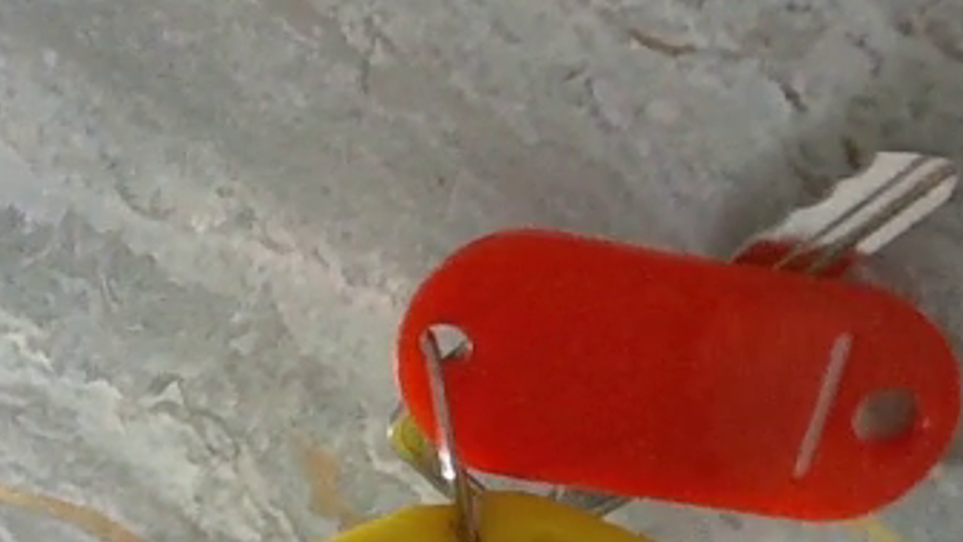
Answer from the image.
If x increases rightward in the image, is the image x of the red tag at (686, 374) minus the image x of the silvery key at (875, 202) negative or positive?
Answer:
negative
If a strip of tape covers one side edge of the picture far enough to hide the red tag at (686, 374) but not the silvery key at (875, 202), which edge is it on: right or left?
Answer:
left
